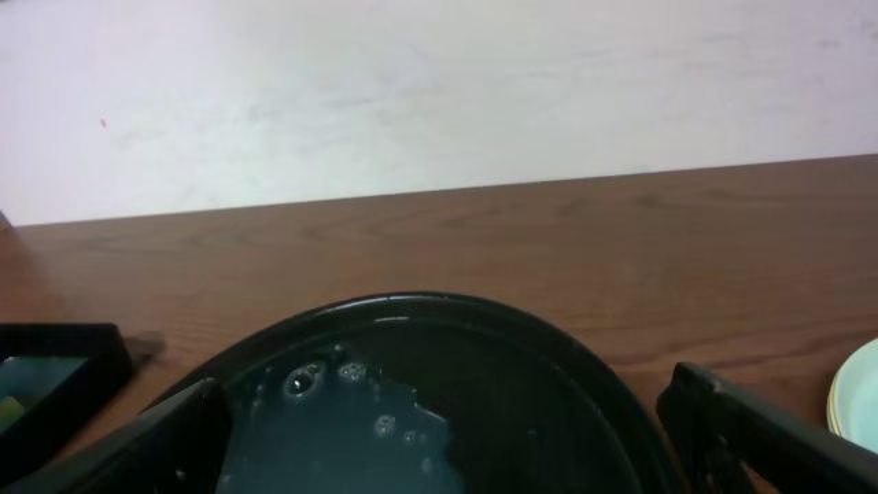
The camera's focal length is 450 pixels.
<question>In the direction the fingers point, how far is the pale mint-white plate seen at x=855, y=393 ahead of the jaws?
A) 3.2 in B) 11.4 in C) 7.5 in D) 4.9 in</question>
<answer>D</answer>
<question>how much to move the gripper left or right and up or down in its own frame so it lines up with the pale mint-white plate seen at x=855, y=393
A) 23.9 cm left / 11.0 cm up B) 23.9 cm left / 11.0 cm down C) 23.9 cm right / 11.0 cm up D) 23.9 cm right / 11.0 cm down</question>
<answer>D</answer>
